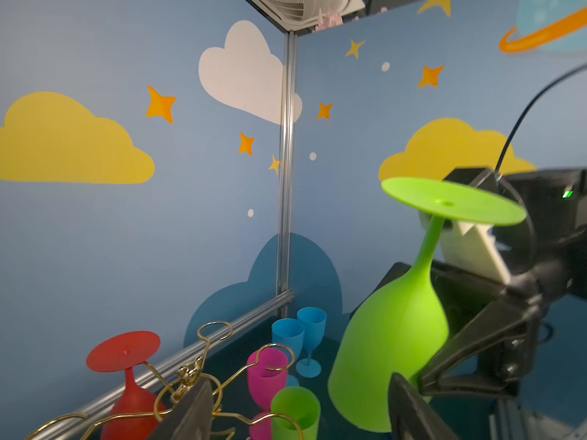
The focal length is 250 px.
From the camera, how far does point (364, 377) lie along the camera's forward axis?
0.531 ft

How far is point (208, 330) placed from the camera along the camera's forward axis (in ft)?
2.377

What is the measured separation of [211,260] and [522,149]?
81.0cm

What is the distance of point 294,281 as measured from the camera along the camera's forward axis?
96.6 cm

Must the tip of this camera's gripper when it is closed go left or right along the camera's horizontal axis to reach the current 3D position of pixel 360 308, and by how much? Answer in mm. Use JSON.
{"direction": "right", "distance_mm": 50}

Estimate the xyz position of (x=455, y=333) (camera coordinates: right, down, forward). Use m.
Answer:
(0.138, 0.090, 0.200)

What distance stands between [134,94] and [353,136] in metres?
0.561

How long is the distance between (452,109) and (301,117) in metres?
0.450

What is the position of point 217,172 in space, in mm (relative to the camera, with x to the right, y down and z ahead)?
(-205, -115, 687)

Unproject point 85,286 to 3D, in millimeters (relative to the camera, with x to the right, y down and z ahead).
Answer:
(-392, 118, 468)

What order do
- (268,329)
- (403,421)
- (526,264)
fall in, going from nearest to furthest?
(403,421), (526,264), (268,329)

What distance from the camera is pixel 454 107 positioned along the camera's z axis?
2.077ft

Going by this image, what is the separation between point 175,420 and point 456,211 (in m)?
0.147

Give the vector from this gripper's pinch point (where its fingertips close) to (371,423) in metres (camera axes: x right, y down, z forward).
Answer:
(0.054, 0.075, 0.073)

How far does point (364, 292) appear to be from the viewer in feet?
2.648

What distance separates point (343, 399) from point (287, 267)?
80.3 centimetres

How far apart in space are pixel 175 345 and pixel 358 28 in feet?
3.142

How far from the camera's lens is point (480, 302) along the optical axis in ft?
0.614

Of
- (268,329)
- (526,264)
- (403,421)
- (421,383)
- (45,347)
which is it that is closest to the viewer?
(403,421)

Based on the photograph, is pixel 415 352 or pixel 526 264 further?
pixel 526 264

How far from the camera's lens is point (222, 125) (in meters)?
0.685

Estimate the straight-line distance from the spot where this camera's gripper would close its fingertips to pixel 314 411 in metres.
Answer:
0.391

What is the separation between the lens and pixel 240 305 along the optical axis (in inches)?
32.43

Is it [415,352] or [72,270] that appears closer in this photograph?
[415,352]

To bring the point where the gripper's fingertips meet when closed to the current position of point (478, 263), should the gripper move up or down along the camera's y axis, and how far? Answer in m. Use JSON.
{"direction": "up", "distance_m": 0.026}

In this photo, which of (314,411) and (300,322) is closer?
(314,411)

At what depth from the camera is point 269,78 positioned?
80.9cm
